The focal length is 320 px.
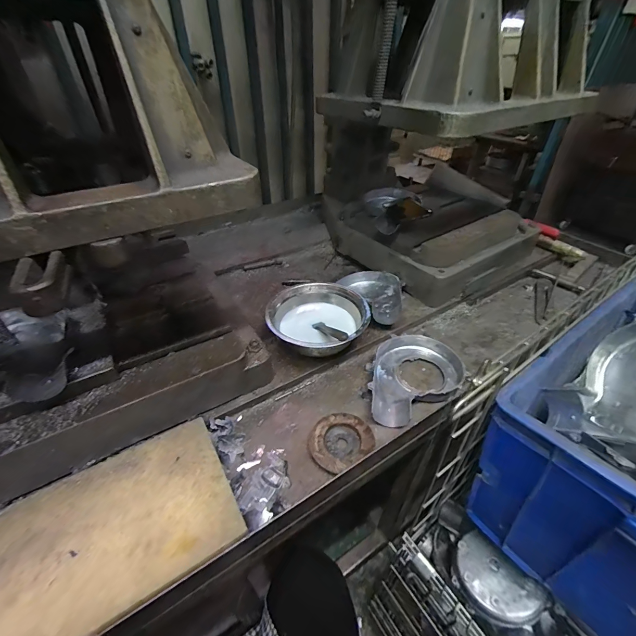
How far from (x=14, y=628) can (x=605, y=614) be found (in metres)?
0.66

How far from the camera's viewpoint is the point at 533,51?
55.4 cm

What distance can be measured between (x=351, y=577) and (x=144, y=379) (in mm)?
895

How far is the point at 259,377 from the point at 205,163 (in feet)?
1.07

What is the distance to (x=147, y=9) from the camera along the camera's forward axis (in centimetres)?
29.9

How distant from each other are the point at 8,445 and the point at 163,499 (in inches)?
7.48

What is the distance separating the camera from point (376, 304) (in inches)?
28.12

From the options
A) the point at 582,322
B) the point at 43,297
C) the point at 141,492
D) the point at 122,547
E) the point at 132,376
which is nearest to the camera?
the point at 43,297

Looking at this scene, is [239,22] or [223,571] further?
[239,22]

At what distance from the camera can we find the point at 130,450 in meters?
0.44

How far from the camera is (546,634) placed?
61.5cm

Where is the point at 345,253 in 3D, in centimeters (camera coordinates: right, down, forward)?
(7.6, -17.5, 88.0)

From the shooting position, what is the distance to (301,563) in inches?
22.59

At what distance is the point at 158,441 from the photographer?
0.45 metres

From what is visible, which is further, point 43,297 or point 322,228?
point 322,228

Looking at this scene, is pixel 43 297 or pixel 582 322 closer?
pixel 43 297

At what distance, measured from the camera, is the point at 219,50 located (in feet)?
3.65

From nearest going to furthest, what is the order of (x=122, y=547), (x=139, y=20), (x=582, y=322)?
(x=139, y=20) < (x=122, y=547) < (x=582, y=322)

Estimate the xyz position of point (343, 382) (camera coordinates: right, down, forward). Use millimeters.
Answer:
(46, 115, 580)

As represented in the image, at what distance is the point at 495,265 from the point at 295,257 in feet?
1.70

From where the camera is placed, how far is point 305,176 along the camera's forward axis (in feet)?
4.96

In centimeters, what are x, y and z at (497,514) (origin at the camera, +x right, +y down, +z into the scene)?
(27.9, 30.5, 50.3)

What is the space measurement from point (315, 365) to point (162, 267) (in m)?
0.42
